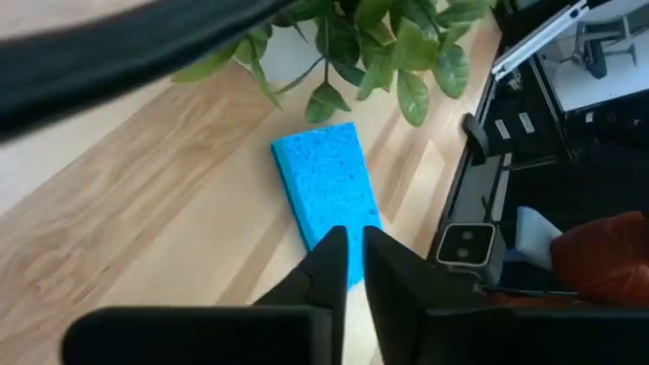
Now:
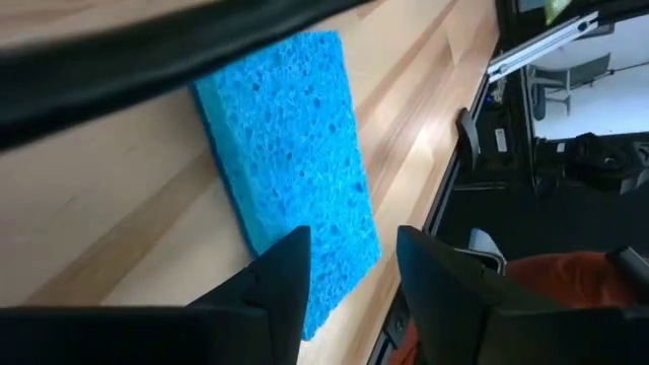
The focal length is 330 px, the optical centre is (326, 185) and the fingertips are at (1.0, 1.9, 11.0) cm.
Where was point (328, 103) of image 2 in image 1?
[348, 162]
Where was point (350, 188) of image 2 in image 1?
[365, 212]
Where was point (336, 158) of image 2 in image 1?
[355, 194]
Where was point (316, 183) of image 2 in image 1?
[342, 207]
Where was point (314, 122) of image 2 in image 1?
[340, 173]
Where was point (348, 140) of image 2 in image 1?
[362, 183]
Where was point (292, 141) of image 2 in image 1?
[327, 183]
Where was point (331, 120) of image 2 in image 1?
[350, 171]
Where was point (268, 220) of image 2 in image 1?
[315, 226]
